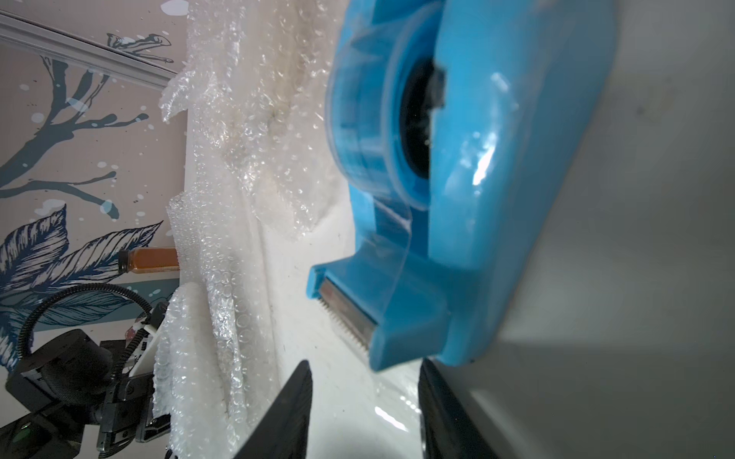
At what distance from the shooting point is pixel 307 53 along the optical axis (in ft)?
0.451

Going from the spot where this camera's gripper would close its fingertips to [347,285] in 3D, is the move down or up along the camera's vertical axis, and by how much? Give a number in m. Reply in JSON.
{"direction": "up", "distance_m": 0.035}

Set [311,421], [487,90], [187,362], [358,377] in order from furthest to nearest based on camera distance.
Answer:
[187,362] > [311,421] > [358,377] > [487,90]

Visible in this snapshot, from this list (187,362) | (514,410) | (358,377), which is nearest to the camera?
(514,410)

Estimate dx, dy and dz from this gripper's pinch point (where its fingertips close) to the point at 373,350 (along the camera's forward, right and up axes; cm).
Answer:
(-3.6, 0.1, 2.4)

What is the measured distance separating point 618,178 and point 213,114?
24.8 centimetres

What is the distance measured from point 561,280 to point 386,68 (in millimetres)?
65

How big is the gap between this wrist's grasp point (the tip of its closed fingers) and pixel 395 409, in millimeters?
27

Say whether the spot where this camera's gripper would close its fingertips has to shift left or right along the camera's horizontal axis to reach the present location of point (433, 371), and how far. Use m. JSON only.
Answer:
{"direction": "right", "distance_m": 0.022}

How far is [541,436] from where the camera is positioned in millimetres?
69

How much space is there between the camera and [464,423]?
6.6 cm

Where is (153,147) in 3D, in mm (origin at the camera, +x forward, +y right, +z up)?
(629, -517, 184)

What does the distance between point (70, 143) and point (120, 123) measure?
95 millimetres

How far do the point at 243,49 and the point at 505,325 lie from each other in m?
0.165

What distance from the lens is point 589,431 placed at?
2.43 inches

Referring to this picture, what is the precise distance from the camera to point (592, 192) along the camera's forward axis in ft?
0.203

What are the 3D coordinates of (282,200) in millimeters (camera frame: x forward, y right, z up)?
(150, -48, 15)

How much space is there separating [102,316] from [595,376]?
873mm

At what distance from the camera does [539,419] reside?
0.228ft

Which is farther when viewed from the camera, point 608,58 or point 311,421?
point 311,421

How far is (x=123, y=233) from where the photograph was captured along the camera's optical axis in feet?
2.000

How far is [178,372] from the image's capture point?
0.711 ft

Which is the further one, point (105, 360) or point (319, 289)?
point (105, 360)

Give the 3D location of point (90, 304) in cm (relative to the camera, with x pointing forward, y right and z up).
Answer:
(58.6, -62.4, -16.3)

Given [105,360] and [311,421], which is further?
[105,360]

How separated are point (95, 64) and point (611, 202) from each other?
0.851 meters

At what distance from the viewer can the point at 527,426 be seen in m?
0.072
